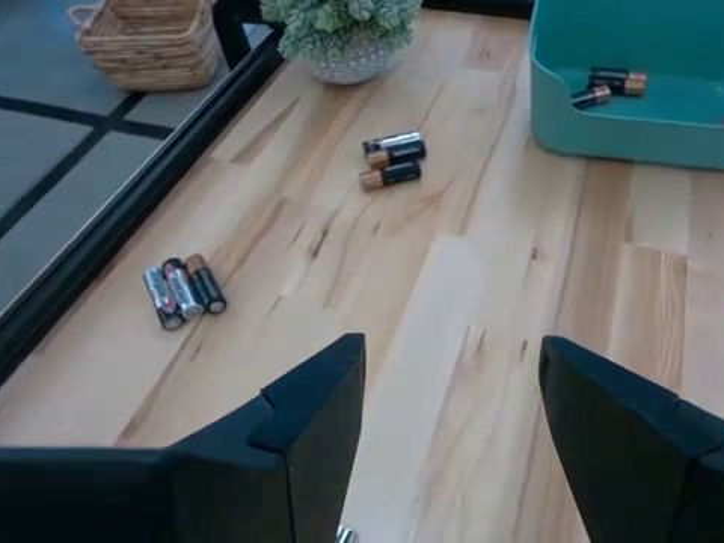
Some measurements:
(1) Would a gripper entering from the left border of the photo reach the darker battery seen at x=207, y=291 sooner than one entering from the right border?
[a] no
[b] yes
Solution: b
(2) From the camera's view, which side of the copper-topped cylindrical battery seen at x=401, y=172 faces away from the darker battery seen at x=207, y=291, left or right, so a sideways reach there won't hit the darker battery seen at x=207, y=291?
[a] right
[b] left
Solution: a
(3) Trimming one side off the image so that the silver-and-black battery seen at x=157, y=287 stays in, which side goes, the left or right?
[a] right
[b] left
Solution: a
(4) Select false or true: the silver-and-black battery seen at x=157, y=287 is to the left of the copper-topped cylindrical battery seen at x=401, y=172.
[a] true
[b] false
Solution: a
